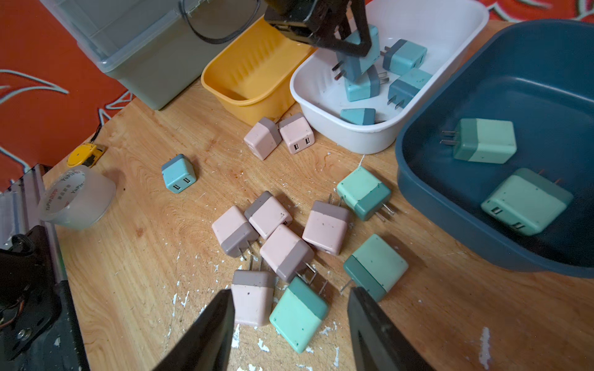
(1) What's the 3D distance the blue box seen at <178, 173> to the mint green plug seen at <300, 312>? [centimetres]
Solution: I get 25.5 centimetres.
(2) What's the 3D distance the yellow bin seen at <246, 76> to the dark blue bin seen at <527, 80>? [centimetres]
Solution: I get 42.9 centimetres.
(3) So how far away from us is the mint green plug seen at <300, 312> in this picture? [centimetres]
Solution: Roughly 19.1 centimetres.
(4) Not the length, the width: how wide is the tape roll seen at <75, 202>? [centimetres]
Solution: Just about 10.8 centimetres.
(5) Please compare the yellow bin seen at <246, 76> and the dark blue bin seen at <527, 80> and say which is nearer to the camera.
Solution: Looks like the dark blue bin.
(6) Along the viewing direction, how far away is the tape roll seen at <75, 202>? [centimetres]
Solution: I'd estimate 32.7 centimetres.
